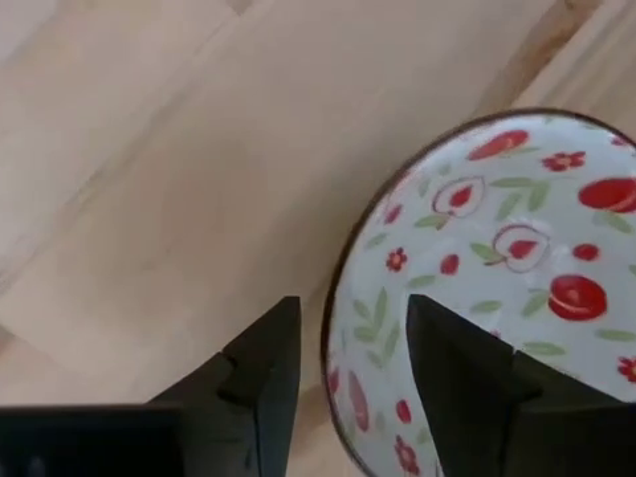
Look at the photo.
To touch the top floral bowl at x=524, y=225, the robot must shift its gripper 6.3 centimetres right, 0.7 centimetres up and 4.9 centimetres forward.
